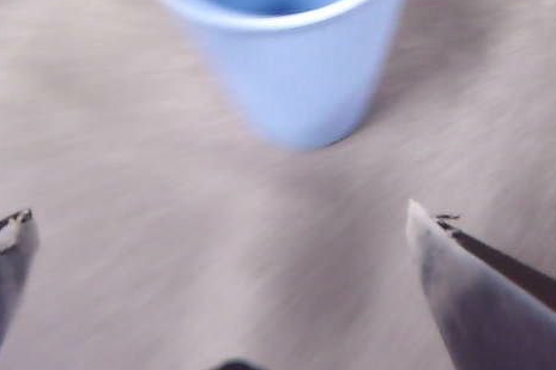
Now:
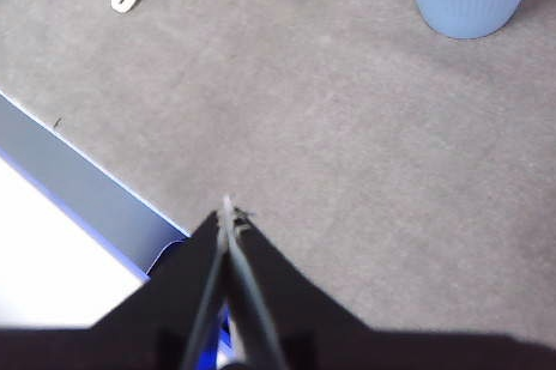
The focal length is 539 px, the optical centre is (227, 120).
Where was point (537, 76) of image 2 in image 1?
[406, 196]
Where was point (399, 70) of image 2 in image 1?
[223, 195]
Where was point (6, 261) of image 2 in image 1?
out of view
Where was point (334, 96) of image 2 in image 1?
[133, 240]
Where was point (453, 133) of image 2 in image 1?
[303, 290]
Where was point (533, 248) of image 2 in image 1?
out of view
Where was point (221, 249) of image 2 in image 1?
on the gripper
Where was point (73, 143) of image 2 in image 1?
out of view
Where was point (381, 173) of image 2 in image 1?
[203, 366]
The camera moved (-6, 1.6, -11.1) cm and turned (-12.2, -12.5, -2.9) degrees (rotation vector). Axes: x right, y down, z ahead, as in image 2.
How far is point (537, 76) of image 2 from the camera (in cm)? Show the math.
Same point in image 1: (406, 196)
Lens distortion: small
Without the rotation = (406, 196) rotated by (12.2, 12.5, 2.9) degrees = (545, 95)
Parallax in y = 95 - 76 = 19 px
Pixels from centre = 95 - 120 = -25 px
Depth = (focal length * move down - pixels from centre * move ahead) / parallax = (539 * 1.6 - (-25) * (-11.1)) / 19 = (862.4 - 277.5) / 19 = 584.9 / 19 = 30.8 cm
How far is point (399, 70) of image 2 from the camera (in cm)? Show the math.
Same point in image 1: (223, 195)
Lens distortion: small
Without the rotation = (223, 195) rotated by (12.2, 12.5, 2.9) degrees = (341, 82)
Parallax in x = 341 - 399 = -58 px
Pixels from centre = 341 - 227 = 114 px
Depth = (focal length * move right - pixels from centre * move ahead) / parallax = (539 * (-6) - 114 * (-11.1)) / (-58) = (-3234 - (-1265.4)) / (-58) = -1968.6 / (-58) = 33.9 cm
